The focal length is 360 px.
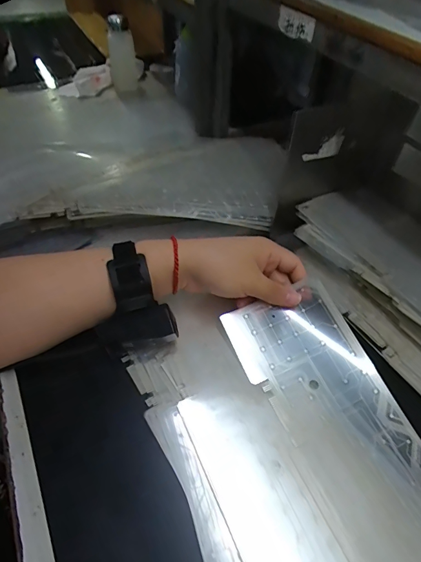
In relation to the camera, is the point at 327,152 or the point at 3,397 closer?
the point at 3,397

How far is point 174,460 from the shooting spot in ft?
0.985

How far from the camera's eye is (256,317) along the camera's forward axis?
0.375 meters

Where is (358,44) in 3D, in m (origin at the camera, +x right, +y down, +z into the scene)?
(0.127, -0.204, 0.314)

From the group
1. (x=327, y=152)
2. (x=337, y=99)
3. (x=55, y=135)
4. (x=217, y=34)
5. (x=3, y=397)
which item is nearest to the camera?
(x=3, y=397)

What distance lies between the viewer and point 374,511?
280 mm

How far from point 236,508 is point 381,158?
43.9cm

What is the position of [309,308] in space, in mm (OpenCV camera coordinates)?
(102, 28, 375)

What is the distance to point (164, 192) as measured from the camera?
44.6 cm

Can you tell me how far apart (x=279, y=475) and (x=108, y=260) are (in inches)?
9.41

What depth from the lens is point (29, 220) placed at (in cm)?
41.5

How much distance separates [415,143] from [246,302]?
301 millimetres

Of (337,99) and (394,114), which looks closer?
(337,99)

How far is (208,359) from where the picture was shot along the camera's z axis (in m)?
0.358

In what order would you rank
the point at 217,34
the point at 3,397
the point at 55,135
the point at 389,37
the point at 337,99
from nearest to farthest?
the point at 389,37 → the point at 3,397 → the point at 337,99 → the point at 217,34 → the point at 55,135

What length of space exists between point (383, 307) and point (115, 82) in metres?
0.746

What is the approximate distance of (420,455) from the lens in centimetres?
30.9

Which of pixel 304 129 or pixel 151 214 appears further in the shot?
pixel 151 214

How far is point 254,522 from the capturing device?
27.0cm

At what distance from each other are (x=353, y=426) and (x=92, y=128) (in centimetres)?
80.4

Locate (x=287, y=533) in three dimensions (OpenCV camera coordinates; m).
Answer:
(0.056, 0.184, 0.265)

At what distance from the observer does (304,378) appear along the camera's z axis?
0.345 meters
